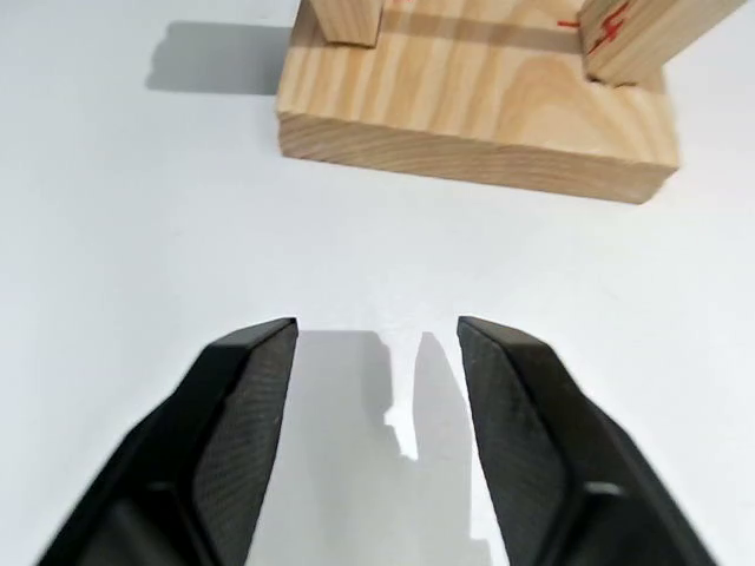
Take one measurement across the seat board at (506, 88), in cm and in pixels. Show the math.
Actual size: about 15.1 cm
Opposite edges: (286, 59), (670, 110)
Apparent size = sqrt((670 - 286)^2 + (110 - 59)^2) = 387 px
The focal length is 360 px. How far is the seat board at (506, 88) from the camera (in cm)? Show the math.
Depth = focal length * actual size / apparent size = 360 * 15.1 / 387 = 14.0 cm
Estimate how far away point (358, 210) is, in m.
0.146
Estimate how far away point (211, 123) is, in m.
0.154
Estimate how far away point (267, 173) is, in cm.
14.9
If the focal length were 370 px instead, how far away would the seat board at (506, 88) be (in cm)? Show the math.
Depth = focal length * actual size / apparent size = 370 * 15.1 / 387 = 14.4 cm
